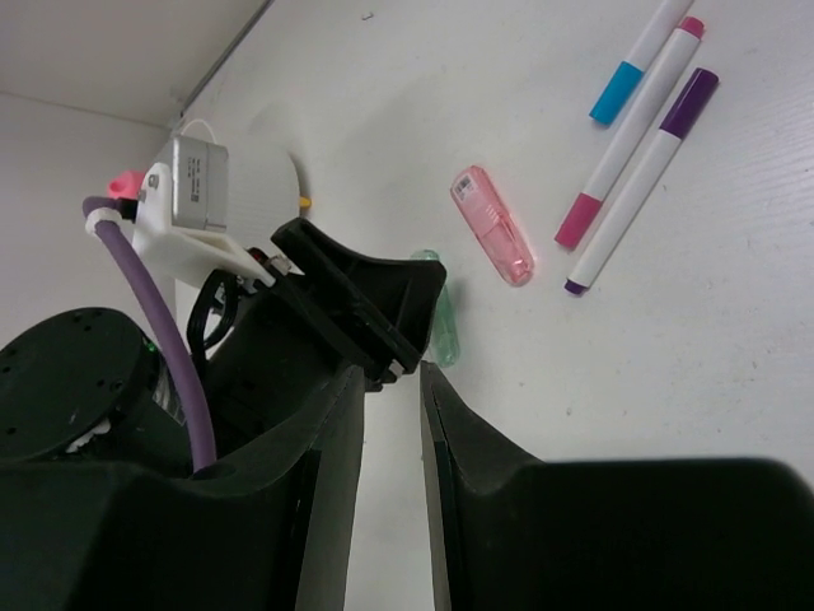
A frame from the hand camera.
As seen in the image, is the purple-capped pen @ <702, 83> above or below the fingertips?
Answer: Above
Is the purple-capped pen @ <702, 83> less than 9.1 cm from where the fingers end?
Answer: No
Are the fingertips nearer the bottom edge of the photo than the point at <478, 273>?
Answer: Yes
